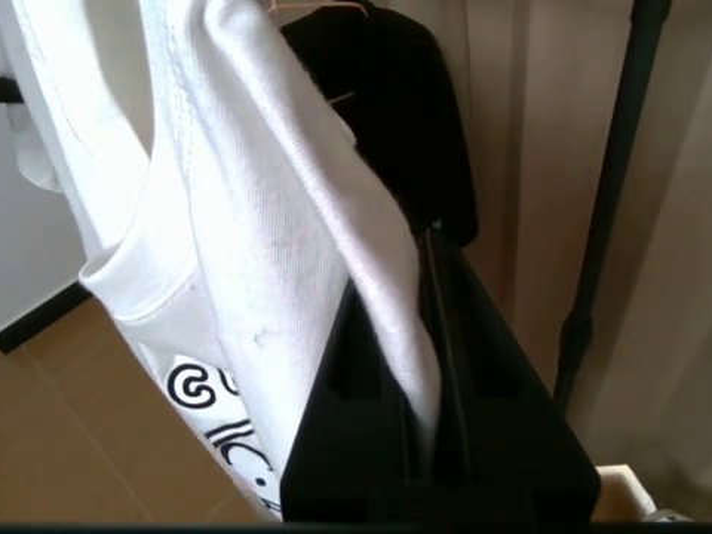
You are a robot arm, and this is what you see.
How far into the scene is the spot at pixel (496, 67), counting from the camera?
66.7cm
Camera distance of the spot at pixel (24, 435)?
146.4cm
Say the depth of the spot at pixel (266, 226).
12.9cm
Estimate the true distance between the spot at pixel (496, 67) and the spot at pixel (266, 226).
64.2cm
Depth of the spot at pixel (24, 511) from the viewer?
129.6cm
